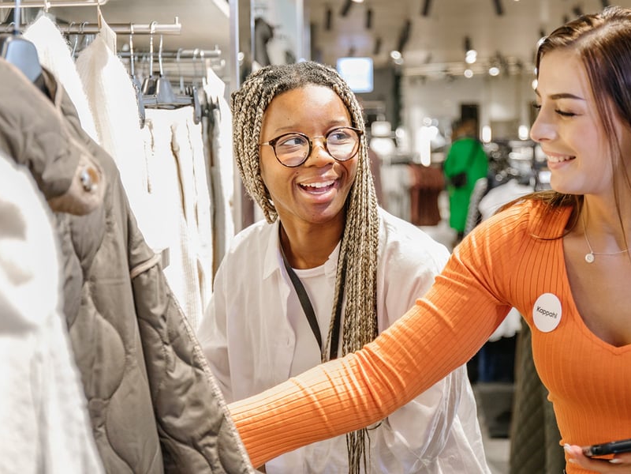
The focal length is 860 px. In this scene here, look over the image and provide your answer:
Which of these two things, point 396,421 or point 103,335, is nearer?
point 103,335

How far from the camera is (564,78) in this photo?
4.64 feet

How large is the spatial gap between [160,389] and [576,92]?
0.84 meters

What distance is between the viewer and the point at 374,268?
5.47 feet

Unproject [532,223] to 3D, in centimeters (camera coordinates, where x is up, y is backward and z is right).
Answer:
(2, -160, 41)

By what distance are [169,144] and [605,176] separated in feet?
4.13

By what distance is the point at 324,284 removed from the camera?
174 cm

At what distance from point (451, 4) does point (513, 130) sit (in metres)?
3.73

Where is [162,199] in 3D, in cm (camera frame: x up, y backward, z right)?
(10, -223, -39)

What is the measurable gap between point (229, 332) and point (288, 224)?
26 cm

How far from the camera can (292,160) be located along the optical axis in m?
1.63

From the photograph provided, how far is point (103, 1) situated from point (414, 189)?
6.70 m

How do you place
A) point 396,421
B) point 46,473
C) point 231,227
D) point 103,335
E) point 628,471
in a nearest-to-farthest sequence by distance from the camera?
point 46,473 < point 103,335 < point 628,471 < point 396,421 < point 231,227

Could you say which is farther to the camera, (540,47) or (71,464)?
(540,47)

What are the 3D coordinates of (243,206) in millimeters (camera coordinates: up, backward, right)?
(99, -2833, -234)

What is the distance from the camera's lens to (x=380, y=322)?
1.70 m

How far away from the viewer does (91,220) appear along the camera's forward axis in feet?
2.92

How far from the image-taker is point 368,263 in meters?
1.65

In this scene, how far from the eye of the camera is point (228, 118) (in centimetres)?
284

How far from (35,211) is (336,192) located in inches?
40.0

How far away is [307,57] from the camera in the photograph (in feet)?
18.3

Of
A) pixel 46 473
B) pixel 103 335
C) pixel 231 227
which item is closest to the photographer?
pixel 46 473
